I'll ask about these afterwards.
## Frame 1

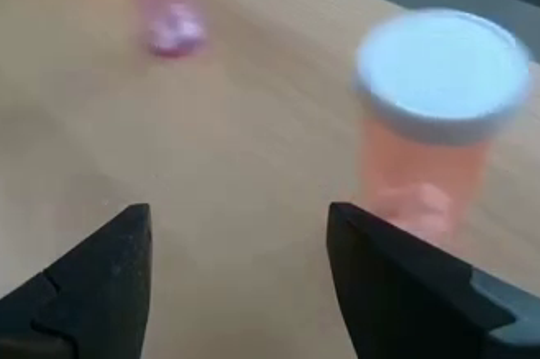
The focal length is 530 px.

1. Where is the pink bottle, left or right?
right
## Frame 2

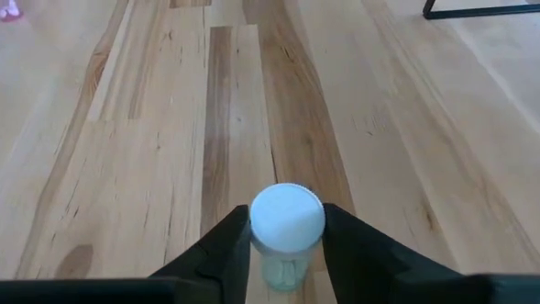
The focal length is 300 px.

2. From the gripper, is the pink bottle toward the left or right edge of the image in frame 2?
left
